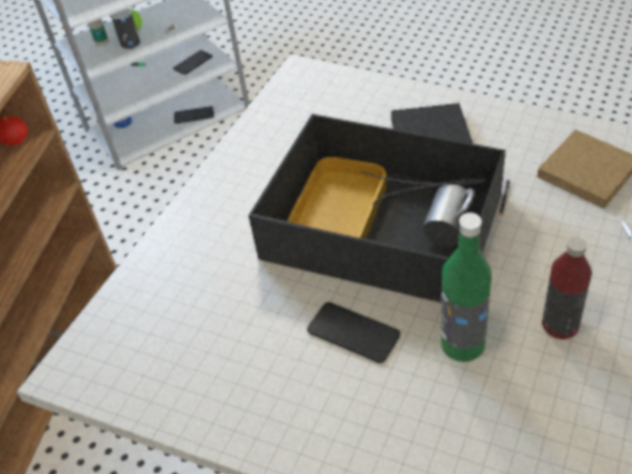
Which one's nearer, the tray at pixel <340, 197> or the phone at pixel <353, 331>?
The phone
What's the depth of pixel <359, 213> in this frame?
About 1.56 m
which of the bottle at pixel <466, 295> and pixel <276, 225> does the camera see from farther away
Pixel <276, 225>
